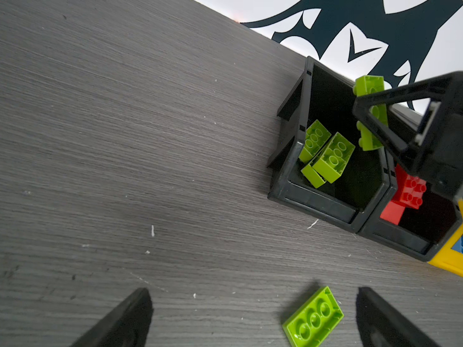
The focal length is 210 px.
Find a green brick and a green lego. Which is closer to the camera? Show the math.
Green brick: pixel (334, 158), depth ≈ 26.7 cm
Green lego: pixel (309, 326), depth ≈ 21.1 cm
Depths: 21.1 < 26.7
Closer to the camera: green lego
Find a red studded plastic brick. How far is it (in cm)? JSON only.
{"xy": [412, 186], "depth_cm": 25.5}
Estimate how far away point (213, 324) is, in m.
0.189
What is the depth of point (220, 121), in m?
0.284
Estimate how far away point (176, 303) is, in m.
0.185
